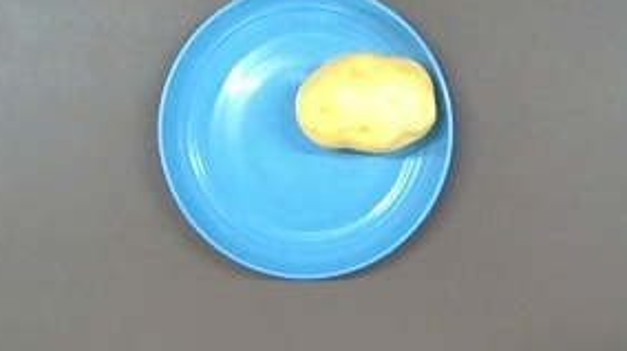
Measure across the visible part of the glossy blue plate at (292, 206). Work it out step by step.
True size ≈ 19.8 cm
Edges: (160, 130), (453, 130)
Size in pixels = 453 - 160 = 293 px
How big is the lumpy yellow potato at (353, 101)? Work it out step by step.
True size ≈ 9.0 cm
Edges: (296, 101), (436, 101)
Size in pixels = 436 - 296 = 140 px
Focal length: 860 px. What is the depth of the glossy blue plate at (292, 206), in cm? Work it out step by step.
Distance from the camera = focal length · true size / size in pixels = 860 · 19.8 / 293 = 58.1 cm
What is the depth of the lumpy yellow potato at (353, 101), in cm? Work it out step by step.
Distance from the camera = focal length · true size / size in pixels = 860 · 9.0 / 140 = 55.3 cm
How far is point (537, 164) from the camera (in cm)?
59.2
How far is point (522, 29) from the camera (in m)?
0.586
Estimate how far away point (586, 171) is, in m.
0.591
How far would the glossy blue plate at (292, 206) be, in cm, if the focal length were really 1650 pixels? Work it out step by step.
Distance from the camera = focal length · true size / size in pixels = 1650 · 19.8 / 293 = 111.5 cm
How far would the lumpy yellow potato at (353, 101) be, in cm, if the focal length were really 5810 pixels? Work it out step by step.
Distance from the camera = focal length · true size / size in pixels = 5810 · 9.0 / 140 = 373.5 cm
